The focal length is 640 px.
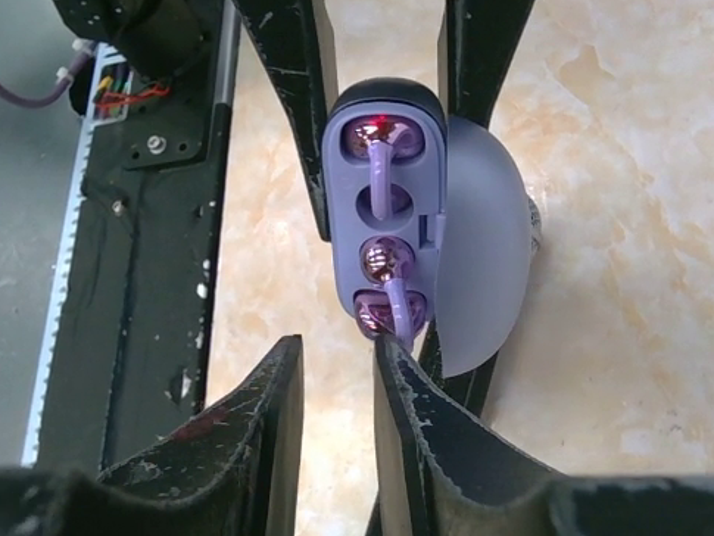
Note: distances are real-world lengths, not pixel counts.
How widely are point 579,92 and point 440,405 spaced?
0.336m

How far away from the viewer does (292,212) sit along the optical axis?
42.2 centimetres

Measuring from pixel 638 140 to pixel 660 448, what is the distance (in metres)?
0.171

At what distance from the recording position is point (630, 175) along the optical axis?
1.178ft

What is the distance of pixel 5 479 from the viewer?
34 mm

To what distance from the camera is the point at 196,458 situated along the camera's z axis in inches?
3.08

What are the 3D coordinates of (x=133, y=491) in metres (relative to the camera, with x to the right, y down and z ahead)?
(-0.023, 0.023, 0.065)

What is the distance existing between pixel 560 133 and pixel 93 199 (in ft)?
1.094

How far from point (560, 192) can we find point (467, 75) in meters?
0.251

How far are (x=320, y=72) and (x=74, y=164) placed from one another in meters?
0.419

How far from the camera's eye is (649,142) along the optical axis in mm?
362

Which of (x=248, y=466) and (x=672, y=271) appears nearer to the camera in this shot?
(x=248, y=466)

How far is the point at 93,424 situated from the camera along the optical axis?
411 mm

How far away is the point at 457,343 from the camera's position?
0.464 ft

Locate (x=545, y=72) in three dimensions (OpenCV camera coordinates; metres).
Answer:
(0.118, -0.122, 0.397)

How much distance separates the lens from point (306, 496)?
0.358 meters

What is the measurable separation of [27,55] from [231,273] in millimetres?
316

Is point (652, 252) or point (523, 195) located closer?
point (523, 195)

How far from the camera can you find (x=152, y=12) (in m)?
0.430

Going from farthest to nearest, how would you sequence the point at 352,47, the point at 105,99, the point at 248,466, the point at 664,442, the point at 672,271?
the point at 105,99
the point at 352,47
the point at 672,271
the point at 664,442
the point at 248,466

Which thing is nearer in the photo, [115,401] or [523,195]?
[523,195]

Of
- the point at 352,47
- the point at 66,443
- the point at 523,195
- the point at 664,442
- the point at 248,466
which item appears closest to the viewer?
the point at 248,466

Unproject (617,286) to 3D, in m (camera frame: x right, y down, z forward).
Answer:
(0.140, 0.010, 0.342)
